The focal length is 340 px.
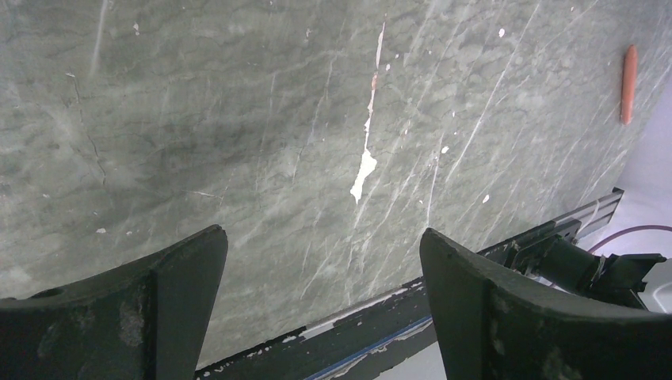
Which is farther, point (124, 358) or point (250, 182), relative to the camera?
point (250, 182)

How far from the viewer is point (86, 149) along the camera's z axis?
5.45 inches

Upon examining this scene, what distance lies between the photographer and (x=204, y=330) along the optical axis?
126 millimetres

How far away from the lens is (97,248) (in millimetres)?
157

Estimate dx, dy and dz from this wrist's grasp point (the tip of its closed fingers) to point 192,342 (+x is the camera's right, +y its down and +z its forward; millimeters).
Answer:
(-42, 34, -34)

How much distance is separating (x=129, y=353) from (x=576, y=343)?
92mm

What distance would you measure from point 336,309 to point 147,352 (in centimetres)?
20.9

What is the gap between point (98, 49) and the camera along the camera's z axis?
0.13 metres

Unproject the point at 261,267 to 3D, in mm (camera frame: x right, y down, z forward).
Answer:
(-47, 48, 218)

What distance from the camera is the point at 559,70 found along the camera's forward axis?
1.067 ft

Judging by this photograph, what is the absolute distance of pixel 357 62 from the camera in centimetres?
19.4

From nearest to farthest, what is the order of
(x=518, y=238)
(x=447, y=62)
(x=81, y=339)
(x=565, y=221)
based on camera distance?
1. (x=81, y=339)
2. (x=447, y=62)
3. (x=518, y=238)
4. (x=565, y=221)

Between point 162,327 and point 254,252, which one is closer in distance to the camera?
point 162,327

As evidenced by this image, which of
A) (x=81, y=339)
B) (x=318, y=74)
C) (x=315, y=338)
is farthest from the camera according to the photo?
(x=315, y=338)

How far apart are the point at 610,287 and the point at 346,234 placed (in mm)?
369

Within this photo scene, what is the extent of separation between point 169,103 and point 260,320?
0.16 metres

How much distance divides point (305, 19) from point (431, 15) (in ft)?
0.29

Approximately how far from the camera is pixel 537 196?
42.1 cm

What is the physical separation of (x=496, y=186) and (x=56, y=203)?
0.35 meters

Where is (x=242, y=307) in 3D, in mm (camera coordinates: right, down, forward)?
(-60, 76, 223)

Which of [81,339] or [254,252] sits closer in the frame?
[81,339]

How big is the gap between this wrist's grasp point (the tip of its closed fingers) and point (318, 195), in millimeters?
72

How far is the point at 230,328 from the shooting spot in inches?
8.87

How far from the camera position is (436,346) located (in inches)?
16.76

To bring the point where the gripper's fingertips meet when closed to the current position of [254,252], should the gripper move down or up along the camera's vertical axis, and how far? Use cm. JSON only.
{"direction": "down", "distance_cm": 2.0}

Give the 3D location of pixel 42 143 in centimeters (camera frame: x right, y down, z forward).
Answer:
(-11.2, -1.9, 13.0)

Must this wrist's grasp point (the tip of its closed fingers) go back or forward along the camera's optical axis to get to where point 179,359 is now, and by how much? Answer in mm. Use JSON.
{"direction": "back", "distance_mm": 44}
